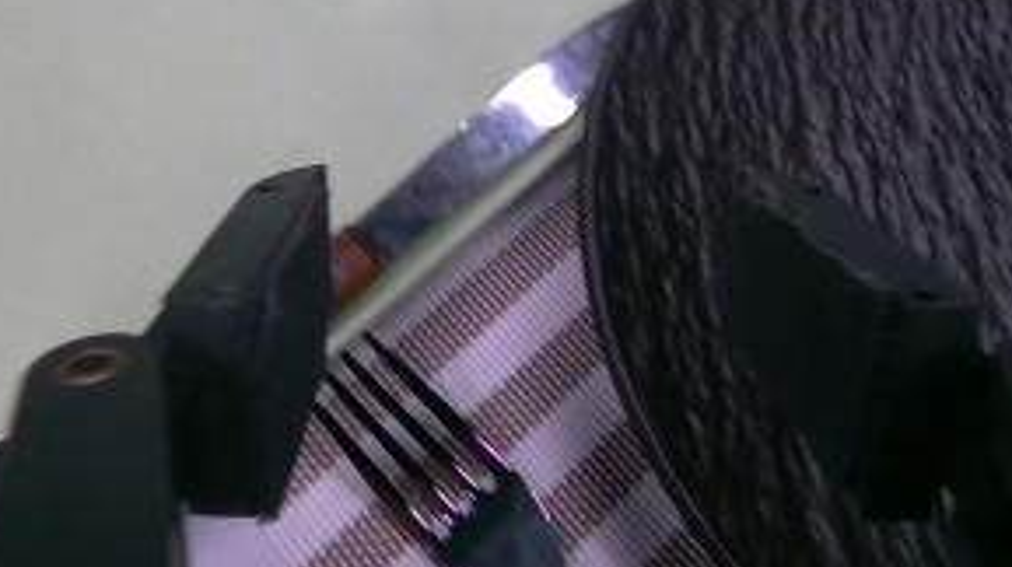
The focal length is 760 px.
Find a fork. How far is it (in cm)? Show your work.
Pixel: (456, 498)
Opposite edges: (402, 522), (489, 442)
Apparent size = √((489 - 402)² + (522 - 442)²) = 118 px
Physical size ≈ 2.4 cm
Depth = focal length × physical size / apparent size = 760 × 2.4 / 118 = 15.5 cm
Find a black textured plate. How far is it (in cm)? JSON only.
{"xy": [912, 36], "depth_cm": 18.4}
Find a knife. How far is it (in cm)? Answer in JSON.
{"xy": [530, 110], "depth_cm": 18.2}
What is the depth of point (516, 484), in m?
0.156
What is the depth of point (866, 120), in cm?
17.7
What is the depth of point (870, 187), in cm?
17.1
